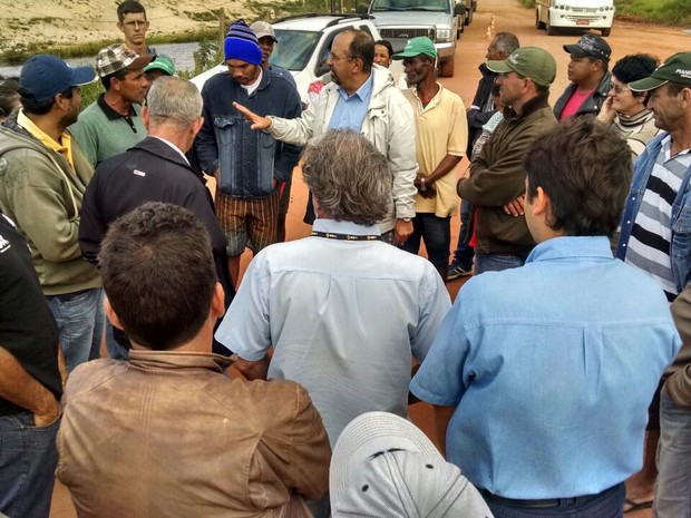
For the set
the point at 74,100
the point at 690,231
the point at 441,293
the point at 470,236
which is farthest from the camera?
the point at 470,236

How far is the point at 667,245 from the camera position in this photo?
3029 mm

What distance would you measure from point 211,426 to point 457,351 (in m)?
0.71

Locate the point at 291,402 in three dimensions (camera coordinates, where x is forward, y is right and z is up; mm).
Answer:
(1559, -127, -339)

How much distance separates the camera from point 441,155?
4.63m

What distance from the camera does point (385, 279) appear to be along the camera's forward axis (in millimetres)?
2205

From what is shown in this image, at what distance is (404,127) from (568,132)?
87.9 inches

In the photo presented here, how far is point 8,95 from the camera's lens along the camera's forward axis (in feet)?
13.0

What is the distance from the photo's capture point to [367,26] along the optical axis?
11.9 metres

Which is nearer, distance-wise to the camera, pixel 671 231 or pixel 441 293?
pixel 441 293

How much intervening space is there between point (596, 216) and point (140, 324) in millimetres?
1239

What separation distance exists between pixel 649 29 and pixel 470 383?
28.9 meters

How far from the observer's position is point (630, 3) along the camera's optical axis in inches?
1237

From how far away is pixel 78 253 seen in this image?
10.6ft

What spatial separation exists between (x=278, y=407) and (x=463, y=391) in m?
0.66

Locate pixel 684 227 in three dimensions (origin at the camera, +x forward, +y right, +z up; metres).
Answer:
(2.86, 1.47, 0.13)

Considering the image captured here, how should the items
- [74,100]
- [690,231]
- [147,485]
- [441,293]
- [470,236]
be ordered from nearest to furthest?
[147,485]
[441,293]
[690,231]
[74,100]
[470,236]

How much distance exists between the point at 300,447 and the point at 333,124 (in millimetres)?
2927

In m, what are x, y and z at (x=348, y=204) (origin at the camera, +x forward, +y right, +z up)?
(2.23, 0.01, 0.18)

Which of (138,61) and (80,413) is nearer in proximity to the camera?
(80,413)

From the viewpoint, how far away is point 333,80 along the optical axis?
166 inches

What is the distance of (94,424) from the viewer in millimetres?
1497

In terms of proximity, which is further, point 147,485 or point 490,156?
point 490,156
